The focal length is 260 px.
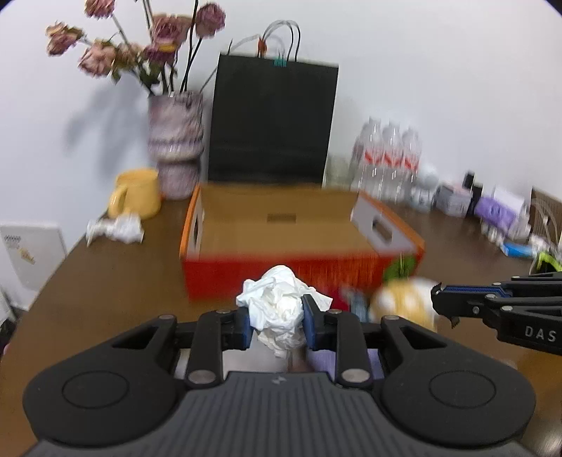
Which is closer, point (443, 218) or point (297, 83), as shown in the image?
point (297, 83)

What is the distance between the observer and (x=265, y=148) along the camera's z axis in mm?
535

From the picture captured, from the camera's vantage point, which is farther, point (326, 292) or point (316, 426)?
point (326, 292)

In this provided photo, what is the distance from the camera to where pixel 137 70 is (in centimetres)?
39.9

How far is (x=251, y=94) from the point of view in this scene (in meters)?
0.479

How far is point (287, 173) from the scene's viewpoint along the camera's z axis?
568 millimetres

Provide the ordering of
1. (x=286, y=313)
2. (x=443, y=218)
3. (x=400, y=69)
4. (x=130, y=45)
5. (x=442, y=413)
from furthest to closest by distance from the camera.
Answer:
(x=443, y=218) > (x=400, y=69) > (x=130, y=45) > (x=286, y=313) > (x=442, y=413)

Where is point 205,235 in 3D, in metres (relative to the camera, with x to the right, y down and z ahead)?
(-0.129, -0.002, 0.444)

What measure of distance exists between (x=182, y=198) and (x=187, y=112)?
0.645 ft

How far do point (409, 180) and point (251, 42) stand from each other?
0.560 meters

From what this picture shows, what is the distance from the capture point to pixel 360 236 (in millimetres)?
501

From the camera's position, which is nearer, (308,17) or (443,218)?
(308,17)

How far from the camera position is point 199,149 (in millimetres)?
542

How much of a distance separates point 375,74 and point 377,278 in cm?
54.3

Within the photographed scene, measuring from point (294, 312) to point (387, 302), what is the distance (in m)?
0.179

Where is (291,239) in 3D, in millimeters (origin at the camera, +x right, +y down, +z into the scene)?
(21, 6, 465)

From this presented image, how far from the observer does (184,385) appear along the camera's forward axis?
0.056 metres

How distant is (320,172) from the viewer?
573 mm

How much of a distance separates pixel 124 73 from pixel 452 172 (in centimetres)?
102.8

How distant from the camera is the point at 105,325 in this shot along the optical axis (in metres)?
0.247

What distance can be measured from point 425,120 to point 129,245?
0.808 metres

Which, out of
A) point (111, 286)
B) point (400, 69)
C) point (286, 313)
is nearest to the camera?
point (286, 313)

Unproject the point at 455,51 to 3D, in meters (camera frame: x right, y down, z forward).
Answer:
(0.541, -0.568, 0.516)
